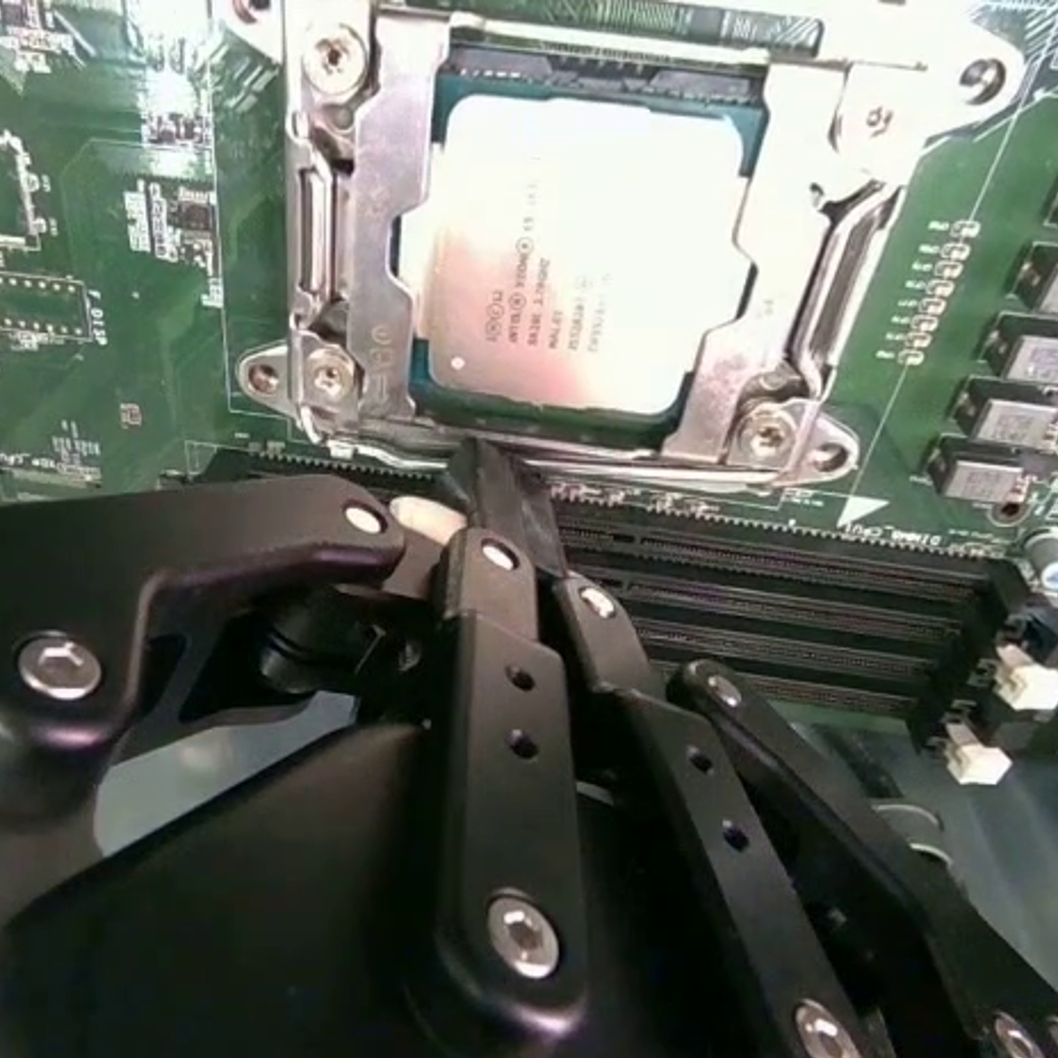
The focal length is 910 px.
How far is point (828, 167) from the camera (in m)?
0.12
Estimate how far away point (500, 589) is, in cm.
11.4
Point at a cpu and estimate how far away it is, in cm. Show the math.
Position in the image: (578, 256)
Edges: (431, 237), (748, 275)
Span in the image = √((748 − 431)² + (275 − 237)²) = 319 px
True span ≈ 4.5 cm
Distance = focal length × true span ÷ span in the image = 910 × 4.5 ÷ 319 = 12.8 cm
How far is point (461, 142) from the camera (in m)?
0.12
